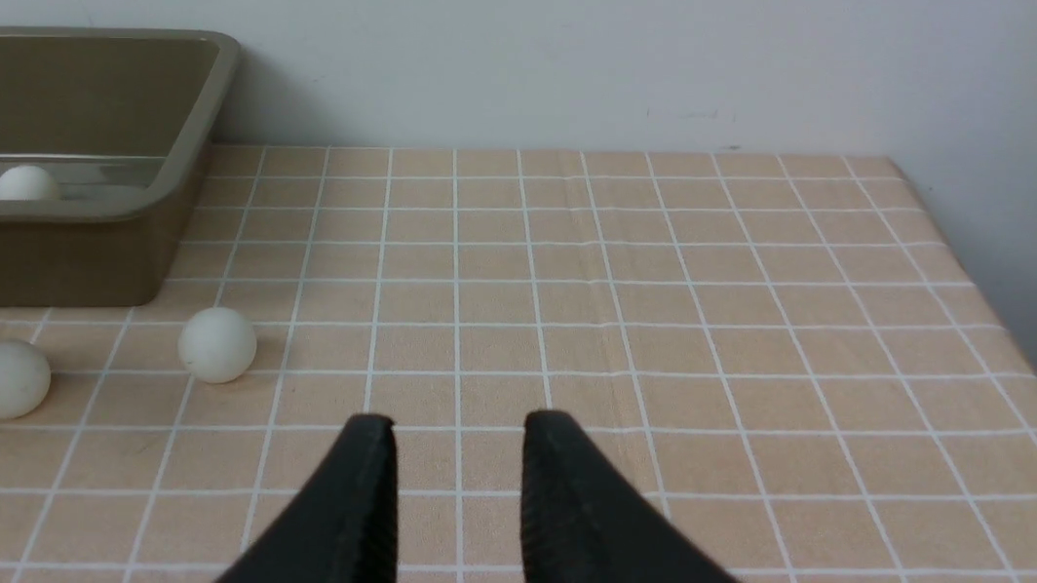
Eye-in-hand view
How wide must the gripper open to fit around the ball located at <215, 337>?
Options: 76 millimetres | 288 millimetres | 39 millimetres | 148 millimetres
Answer: 39 millimetres
Give me the range from the camera to the ball located at <215, 337>.
Options: 826 millimetres | 258 millimetres | 461 millimetres
Answer: 461 millimetres
